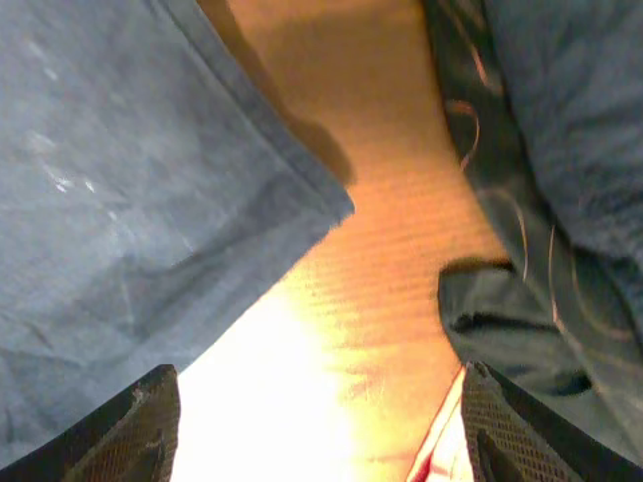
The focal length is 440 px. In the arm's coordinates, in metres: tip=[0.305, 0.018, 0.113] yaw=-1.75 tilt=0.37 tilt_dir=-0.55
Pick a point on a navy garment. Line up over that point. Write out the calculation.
Navy garment: pixel (114, 198)
Spot straight below the gripper: (284, 287)
Error right in the image ≈ -0.079 m
Error up in the image ≈ 0.044 m
Image right, in the arm's axes = (cos(yaw), sin(yaw)) = (cos(-1.75), sin(-1.75)) = (-0.178, -0.984)
Image up, in the arm's axes = (-sin(yaw), cos(yaw)) = (0.984, -0.178)
Move = error right × image right + error up × image up = -0.079 × (-0.178, -0.984) + 0.044 × (0.984, -0.178) = (0.057, 0.070) m
Target = tip + move = (0.305, 0.018) + (0.057, 0.070) = (0.362, 0.088) m
Length of the move = √(0.057² + 0.070²) = 0.090 m
Lined up already (within 0.02 m)? 0.090 ≥ 0.02, so no
